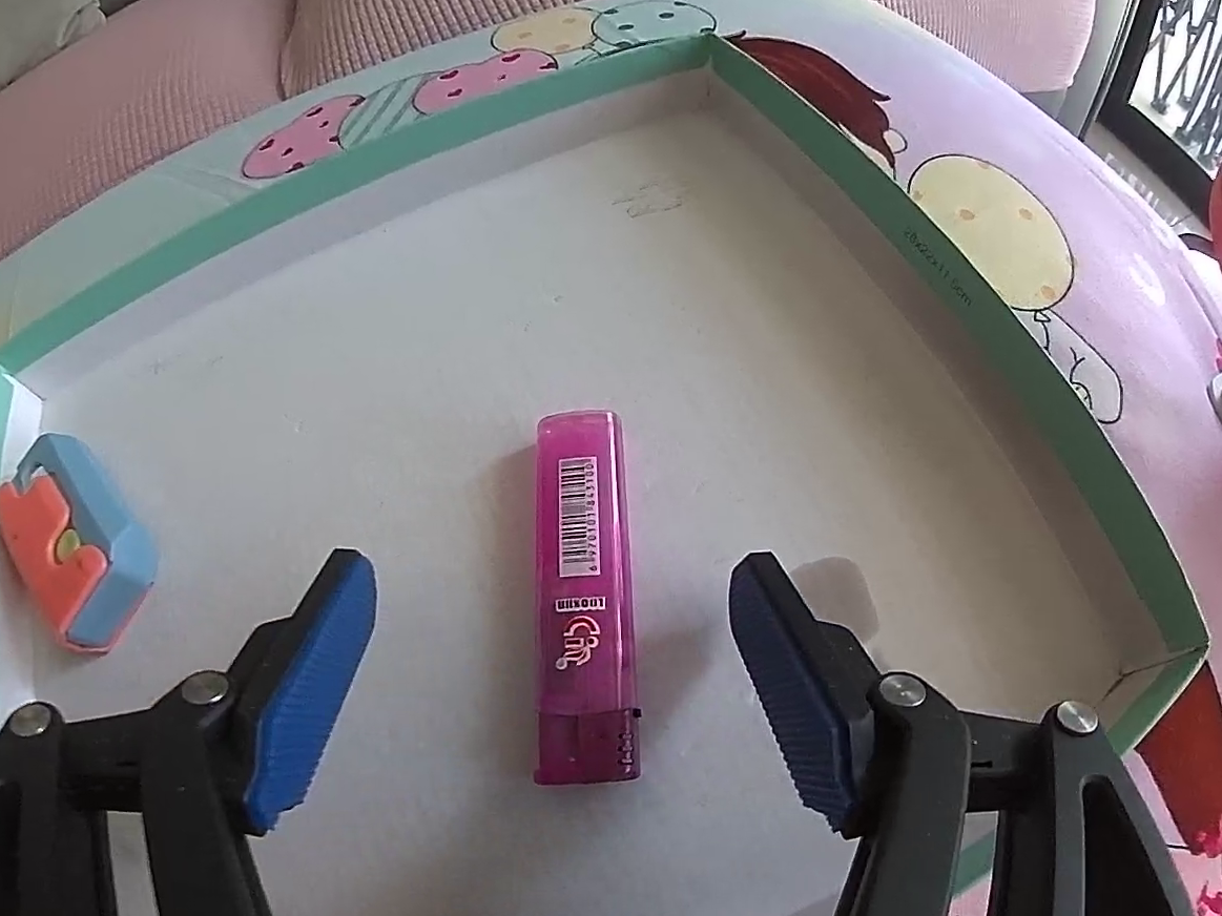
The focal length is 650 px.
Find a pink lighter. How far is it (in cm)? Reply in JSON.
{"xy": [580, 600], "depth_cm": 12.3}
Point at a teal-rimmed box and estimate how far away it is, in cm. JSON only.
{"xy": [402, 157], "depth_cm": 19.3}
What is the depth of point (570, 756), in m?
0.109
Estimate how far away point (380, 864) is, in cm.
10.9
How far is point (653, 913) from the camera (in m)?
0.097
